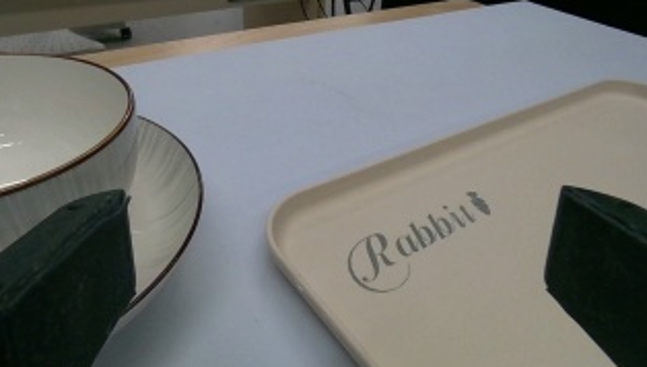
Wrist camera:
From the lens, the point at column 110, row 9 is about 48.1 inches away.
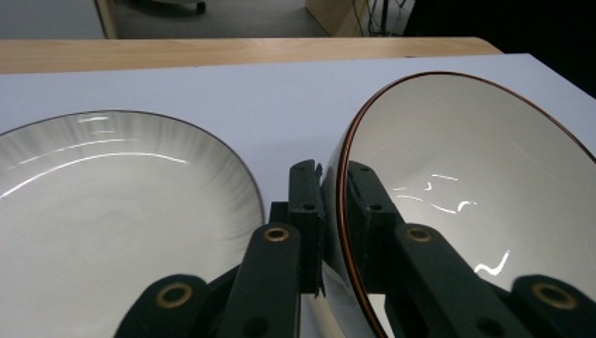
From the lens, the point at column 409, row 310 is about 2.5 inches away.
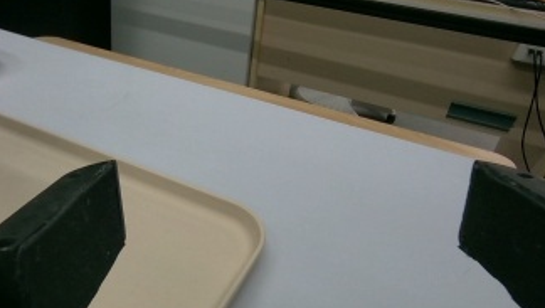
From the lens, the point at column 56, row 288 is about 2.5 inches away.
